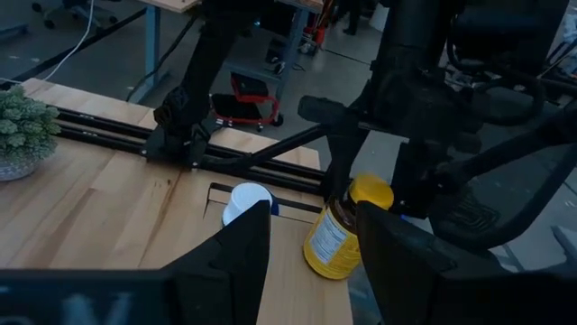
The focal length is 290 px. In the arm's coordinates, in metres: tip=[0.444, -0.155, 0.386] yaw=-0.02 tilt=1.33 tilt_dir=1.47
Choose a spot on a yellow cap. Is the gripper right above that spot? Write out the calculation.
Yellow cap: at (371, 190)
Where the gripper would land: below the picture
Gap right in the picture ≈ 0.109 m
Gap up in the picture ≈ 0.160 m
Picture right, in the arm's axes = (cos(yaw), sin(yaw)) = (cos(-0.02), sin(-0.02)) = (1.000, -0.020)
Picture up, in the arm's axes = (-sin(yaw), cos(yaw)) = (0.020, 1.000)
Move = gap right * picture right + gap up * picture up = 0.109 * (1.000, -0.020) + 0.160 * (0.020, 1.000) = (0.112, 0.158) m
Goal = tip + move = (0.444, -0.155) + (0.112, 0.158) = (0.556, 0.003) m
Distance to move = sqrt(0.112^2 + 0.158^2) = 0.194 m
Lined up (within 0.02 m)? 0.194 >= 0.02, so no
